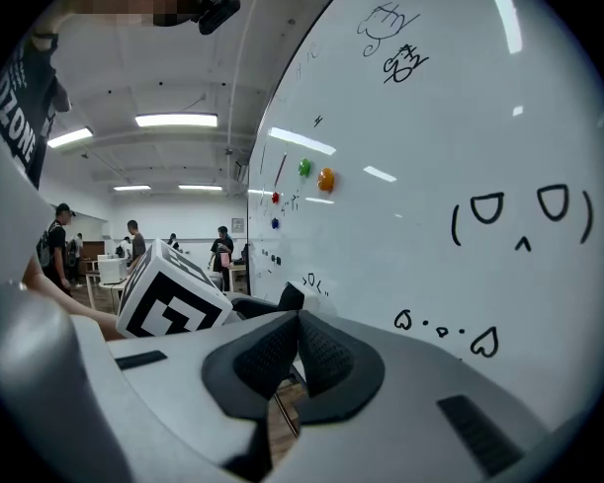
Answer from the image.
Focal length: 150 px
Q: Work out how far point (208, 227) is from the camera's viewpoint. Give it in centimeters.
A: 427.1 cm
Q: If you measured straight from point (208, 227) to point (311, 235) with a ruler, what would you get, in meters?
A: 5.061 m
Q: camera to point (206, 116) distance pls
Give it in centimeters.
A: 143.5 cm
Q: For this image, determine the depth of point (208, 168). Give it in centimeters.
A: 348.1 cm
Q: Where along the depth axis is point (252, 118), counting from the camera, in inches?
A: 87.6 in
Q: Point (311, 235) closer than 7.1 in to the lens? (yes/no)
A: no
